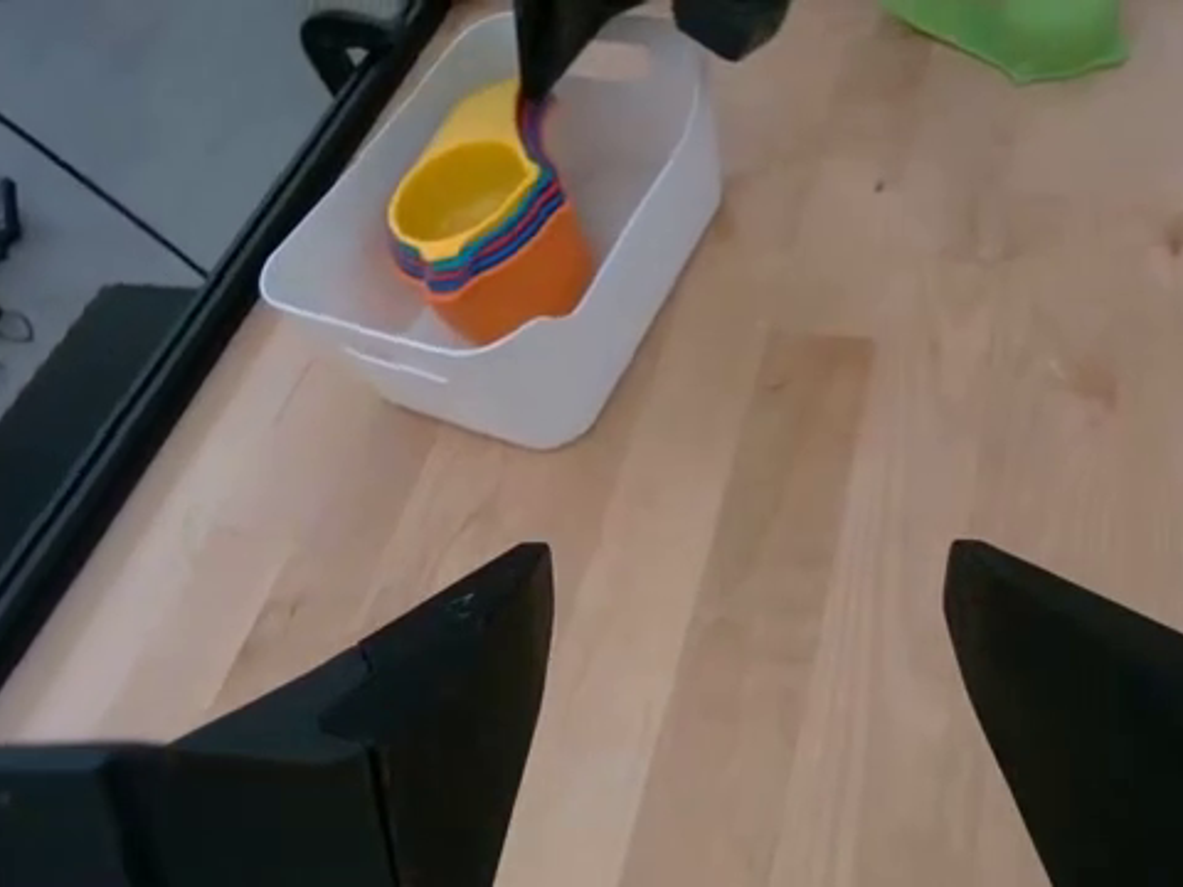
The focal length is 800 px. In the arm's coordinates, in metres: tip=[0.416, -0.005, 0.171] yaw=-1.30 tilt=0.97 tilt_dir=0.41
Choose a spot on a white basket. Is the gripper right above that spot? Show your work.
White basket: pixel (518, 390)
Going straight down, the gripper lands at: (829, 824)
Offset right in the image ≈ -0.101 m
Offset up in the image ≈ 0.153 m
Image right, in the arm's axes = (cos(yaw), sin(yaw)) = (cos(-1.30), sin(-1.30)) = (0.267, -0.964)
Image up, in the arm's axes = (-sin(yaw), cos(yaw)) = (0.964, 0.267)
Move = offset right · image right + offset up · image up = -0.101 · (0.267, -0.964) + 0.153 · (0.964, 0.267) = (0.121, 0.138) m
Target = tip + move = (0.416, -0.005) + (0.121, 0.138) = (0.537, 0.133) m
Length of the move = √(0.121² + 0.138²) = 0.184 m
Lined up (within 0.02 m)? 0.184 ≥ 0.02, so no
